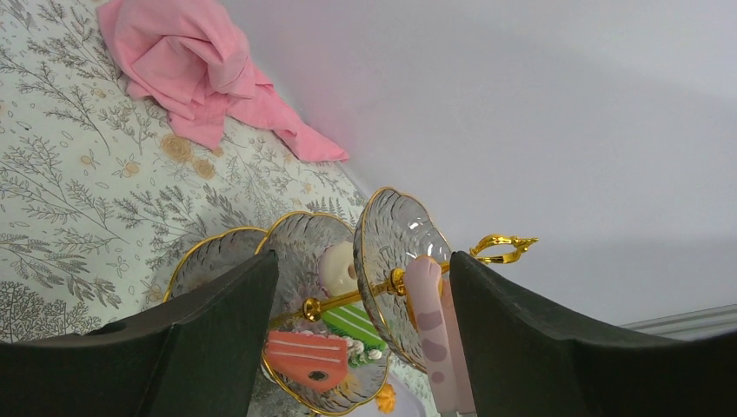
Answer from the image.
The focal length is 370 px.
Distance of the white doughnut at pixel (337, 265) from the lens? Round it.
0.39 m.

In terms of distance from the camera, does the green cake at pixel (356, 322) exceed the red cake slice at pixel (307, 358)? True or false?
True.

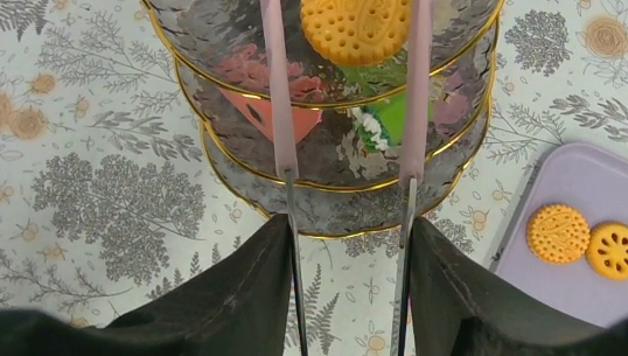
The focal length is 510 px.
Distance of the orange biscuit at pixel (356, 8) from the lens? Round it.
0.20 m.

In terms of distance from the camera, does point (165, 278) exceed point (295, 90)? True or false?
True.

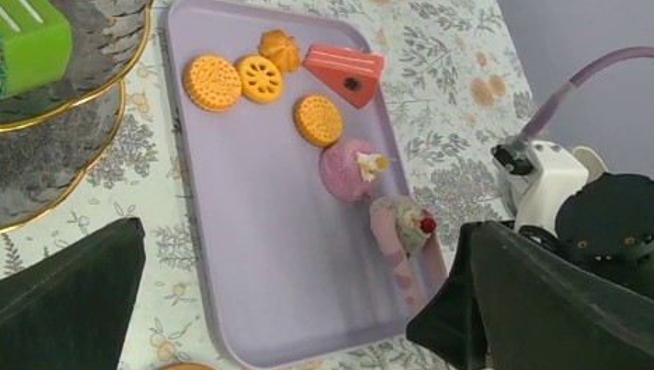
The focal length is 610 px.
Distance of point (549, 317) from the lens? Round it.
0.10 m.

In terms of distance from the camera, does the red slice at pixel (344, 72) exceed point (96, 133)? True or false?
True.

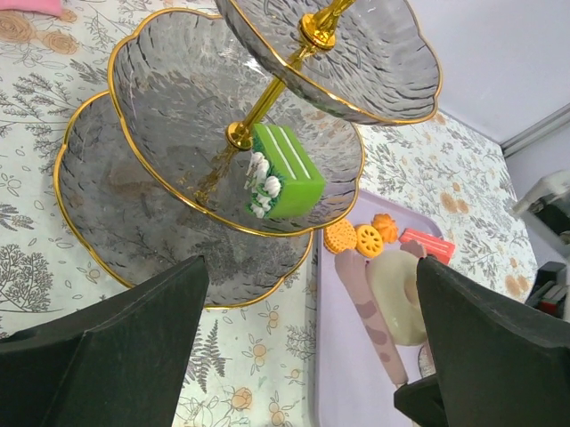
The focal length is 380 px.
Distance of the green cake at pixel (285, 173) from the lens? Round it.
0.24 m.

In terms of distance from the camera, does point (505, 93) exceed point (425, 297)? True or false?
True.

